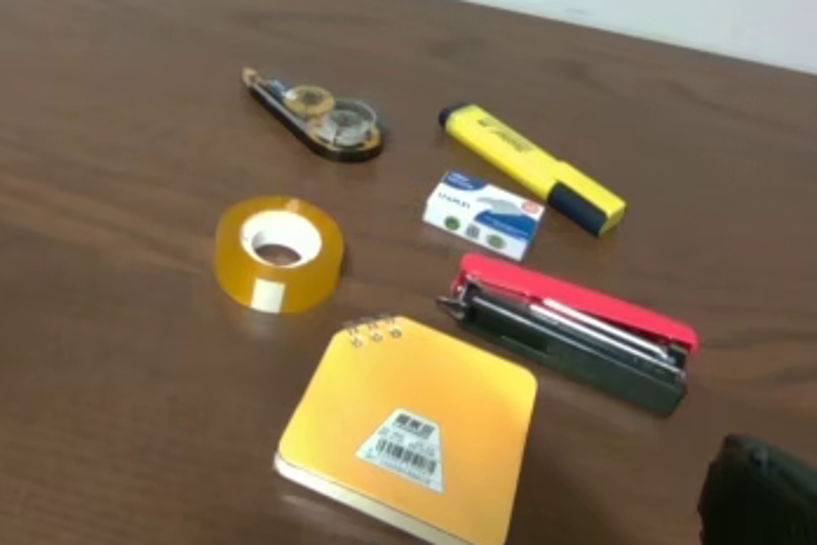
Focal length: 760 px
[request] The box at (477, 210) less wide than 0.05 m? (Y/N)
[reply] Y.
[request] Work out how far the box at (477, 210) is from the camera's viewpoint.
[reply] Roughly 0.368 m.
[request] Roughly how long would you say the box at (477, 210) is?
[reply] Roughly 0.053 m.
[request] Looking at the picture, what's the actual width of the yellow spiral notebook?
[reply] Roughly 0.078 m.
